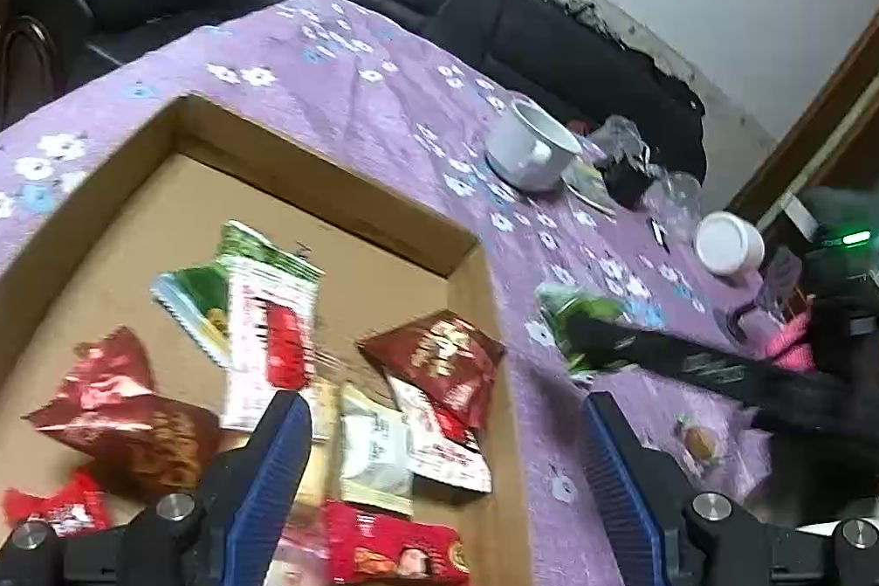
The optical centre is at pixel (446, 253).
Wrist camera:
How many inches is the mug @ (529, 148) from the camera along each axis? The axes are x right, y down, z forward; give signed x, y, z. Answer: (3.1, -4.1, 19.2)
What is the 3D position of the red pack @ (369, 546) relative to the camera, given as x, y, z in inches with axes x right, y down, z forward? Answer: (-1.0, 3.9, 6.5)
